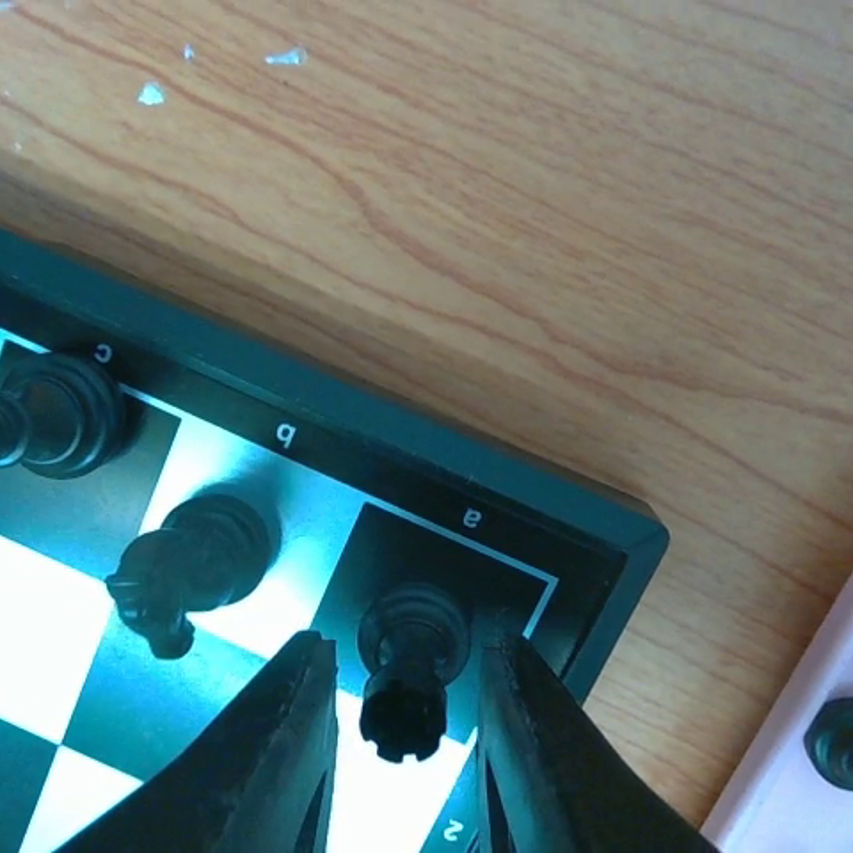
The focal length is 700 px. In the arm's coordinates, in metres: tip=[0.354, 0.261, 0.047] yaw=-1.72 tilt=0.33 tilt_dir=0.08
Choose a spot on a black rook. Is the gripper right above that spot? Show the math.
Black rook: pixel (413, 686)
Spot straight below the gripper: (413, 672)
Error right in the picture ≈ 0.001 m
Error up in the picture ≈ 0.003 m
Picture right, in the arm's axes = (cos(yaw), sin(yaw)) = (cos(-1.72), sin(-1.72)) = (-0.149, -0.989)
Picture up, in the arm's axes = (-sin(yaw), cos(yaw)) = (0.989, -0.149)
Move = error right · picture right + error up · picture up = 0.001 · (-0.149, -0.989) + 0.003 · (0.989, -0.149) = (0.003, -0.001) m
Goal = tip + move = (0.354, 0.261) + (0.003, -0.001) = (0.357, 0.260) m
Distance to move = √(0.003² + (-0.001)²) = 0.003 m
Lined up (within 0.02 m)? 0.003 < 0.02, so yes
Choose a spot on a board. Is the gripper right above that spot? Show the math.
Board: pixel (370, 466)
Spot straight below the gripper: (413, 672)
Error right in the picture ≈ -0.008 m
Error up in the picture ≈ 0.026 m
Picture right, in the arm's axes = (cos(yaw), sin(yaw)) = (cos(-1.72), sin(-1.72)) = (-0.149, -0.989)
Picture up, in the arm's axes = (-sin(yaw), cos(yaw)) = (0.989, -0.149)
Move = error right · picture right + error up · picture up = -0.008 · (-0.149, -0.989) + 0.026 · (0.989, -0.149) = (0.027, 0.004) m
Goal = tip + move = (0.354, 0.261) + (0.027, 0.004) = (0.381, 0.265) m
Distance to move = √(0.027² + 0.004²) = 0.027 m
Lined up (within 0.02 m)? 0.027 ≥ 0.02, so no
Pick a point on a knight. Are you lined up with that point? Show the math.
Knight: pixel (182, 569)
Spot straight below the gripper: (413, 672)
Error right in the picture ≈ -0.030 m
Error up in the picture ≈ 0.016 m
Picture right, in the arm's axes = (cos(yaw), sin(yaw)) = (cos(-1.72), sin(-1.72)) = (-0.149, -0.989)
Picture up, in the arm's axes = (-sin(yaw), cos(yaw)) = (0.989, -0.149)
Move = error right · picture right + error up · picture up = -0.030 · (-0.149, -0.989) + 0.016 · (0.989, -0.149) = (0.020, 0.027) m
Goal = tip + move = (0.354, 0.261) + (0.020, 0.027) = (0.374, 0.288) m
Distance to move = √(0.020² + 0.027²) = 0.034 m
Lined up (within 0.02 m)? 0.034 ≥ 0.02, so no
